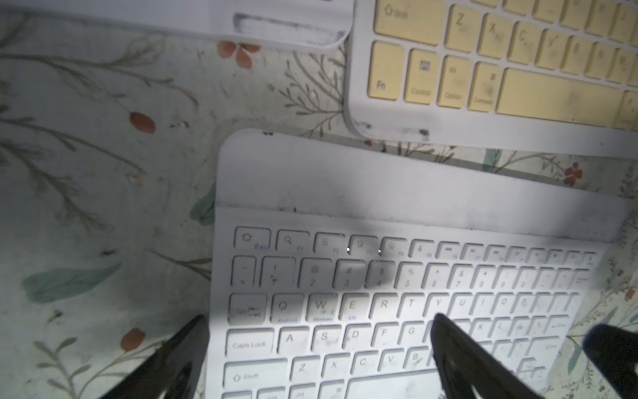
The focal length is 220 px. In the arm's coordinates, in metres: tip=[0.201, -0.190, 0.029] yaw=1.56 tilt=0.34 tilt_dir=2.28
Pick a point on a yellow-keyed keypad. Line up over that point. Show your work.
Yellow-keyed keypad: pixel (424, 63)
Where the gripper would land: (313, 309)
Gap right in the image ≈ 0.048 m
Gap up in the image ≈ 0.101 m
Image right, in the arm's axes = (cos(yaw), sin(yaw)) = (cos(1.56), sin(1.56)) = (0.011, 1.000)
Image up, in the arm's axes = (-sin(yaw), cos(yaw)) = (-1.000, 0.011)
Move = gap right × image right + gap up × image up = 0.048 × (0.011, 1.000) + 0.101 × (-1.000, 0.011) = (-0.100, 0.049) m
New position = tip + move = (0.201, -0.190) + (-0.100, 0.049) = (0.101, -0.141) m
Length of the move = √((-0.100)² + 0.049²) = 0.111 m
Lined up already (within 0.02 m)? 0.111 ≥ 0.02, so no
